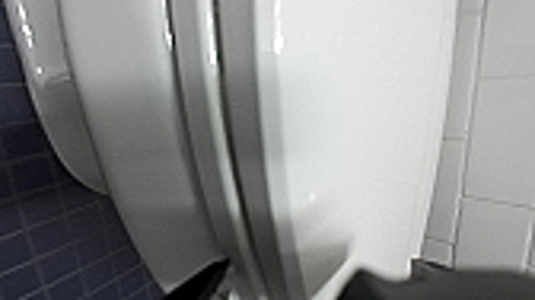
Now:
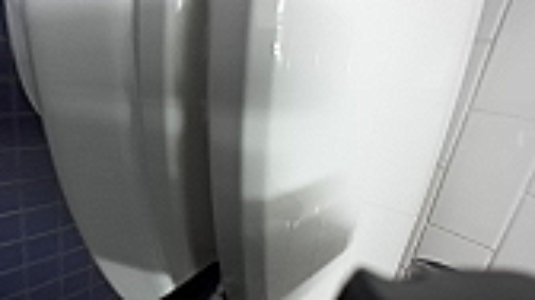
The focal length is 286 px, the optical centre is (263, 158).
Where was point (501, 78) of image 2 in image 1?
[500, 43]
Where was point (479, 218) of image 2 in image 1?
[512, 182]
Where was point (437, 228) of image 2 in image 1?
[473, 199]
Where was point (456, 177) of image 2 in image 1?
[480, 146]
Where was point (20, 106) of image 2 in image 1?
[60, 175]
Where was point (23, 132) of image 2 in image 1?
[67, 197]
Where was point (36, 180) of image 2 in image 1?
[87, 238]
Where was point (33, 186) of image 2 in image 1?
[85, 244]
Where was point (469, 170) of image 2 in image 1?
[491, 138]
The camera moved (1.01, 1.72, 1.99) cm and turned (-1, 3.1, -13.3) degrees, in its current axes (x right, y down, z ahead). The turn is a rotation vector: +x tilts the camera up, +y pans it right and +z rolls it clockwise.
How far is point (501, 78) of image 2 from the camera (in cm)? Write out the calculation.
Match in image 1: (500, 43)
Lens distortion: small
Corrected for the turn = (500, 43) rotated by (1, -3.1, 13.3) degrees = (496, 96)
Disparity in y = 96 - 78 = 18 px
Pixels from centre = 96 - 158 = -62 px
Depth = (focal length * move down - pixels from centre * move ahead) / disparity = (286 * 1.72 - (-62) * 1.99) / 18 = (491.92 - (-123.38)) / 18 = 615.3 / 18 = 34.2 cm
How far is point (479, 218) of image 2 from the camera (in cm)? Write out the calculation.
Match in image 1: (512, 182)
Lens distortion: small
Corrected for the turn = (512, 182) rotated by (1, -3.1, 13.3) degrees = (475, 228)
Disparity in y = 228 - 218 = 10 px
Pixels from centre = 228 - 158 = 70 px
Depth = (focal length * move down - pixels from centre * move ahead) / disparity = (286 * 1.72 - 70 * 1.99) / 10 = (491.92 - 139.3) / 10 = 352.62 / 10 = 35.3 cm
